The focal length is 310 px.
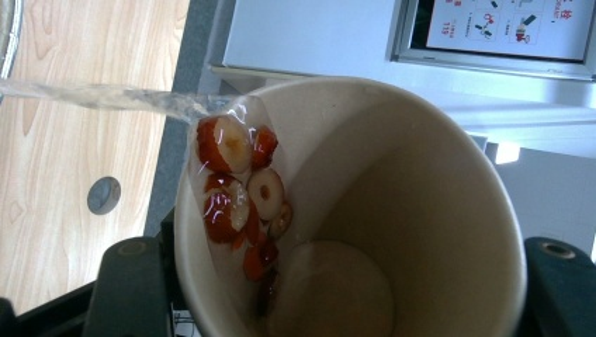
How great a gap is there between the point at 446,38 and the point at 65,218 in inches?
57.75

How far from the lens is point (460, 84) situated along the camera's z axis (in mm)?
1315

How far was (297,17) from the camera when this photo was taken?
58.55 inches

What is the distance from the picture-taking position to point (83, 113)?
1.095ft

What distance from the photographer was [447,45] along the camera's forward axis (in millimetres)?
1314

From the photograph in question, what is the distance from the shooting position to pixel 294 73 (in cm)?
149.3

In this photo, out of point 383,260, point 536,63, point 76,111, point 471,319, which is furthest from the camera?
point 536,63

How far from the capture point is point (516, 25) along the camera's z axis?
48.95 inches

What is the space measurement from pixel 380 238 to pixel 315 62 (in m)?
1.440

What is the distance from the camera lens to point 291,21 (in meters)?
1.496

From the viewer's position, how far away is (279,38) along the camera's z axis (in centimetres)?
151.0

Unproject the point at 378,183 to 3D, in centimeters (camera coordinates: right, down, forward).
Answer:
(3.1, 0.6, 11.5)

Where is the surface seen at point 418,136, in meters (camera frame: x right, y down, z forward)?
(0.036, -0.009, 0.090)

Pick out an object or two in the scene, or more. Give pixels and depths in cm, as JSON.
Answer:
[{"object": "paper cup", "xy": [394, 211], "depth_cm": 11.4}]

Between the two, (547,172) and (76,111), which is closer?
(76,111)

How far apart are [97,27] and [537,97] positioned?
1.521 m

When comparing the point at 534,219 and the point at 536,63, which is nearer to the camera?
the point at 536,63

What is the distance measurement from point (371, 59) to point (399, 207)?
1.425m
